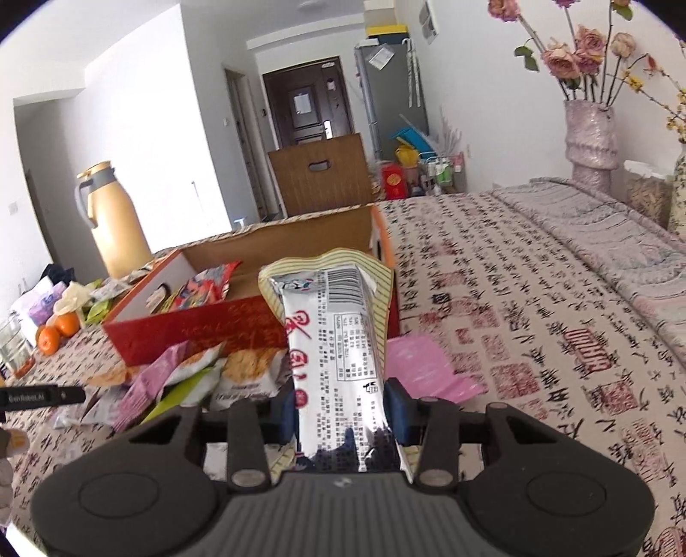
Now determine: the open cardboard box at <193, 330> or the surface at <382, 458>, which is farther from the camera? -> The open cardboard box at <193, 330>.
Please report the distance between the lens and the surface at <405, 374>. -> Around 8.7 in.
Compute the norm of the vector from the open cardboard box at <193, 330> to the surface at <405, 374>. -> Best guess: 7.8 in.
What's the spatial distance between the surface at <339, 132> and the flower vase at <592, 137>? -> 174.4 in or so.
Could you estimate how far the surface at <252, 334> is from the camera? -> I'd estimate 11.2 in.
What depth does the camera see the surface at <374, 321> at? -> Estimated at 5.0 in.
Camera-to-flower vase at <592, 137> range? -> Looks like 16.8 in.
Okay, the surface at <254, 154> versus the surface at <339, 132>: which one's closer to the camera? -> the surface at <254, 154>
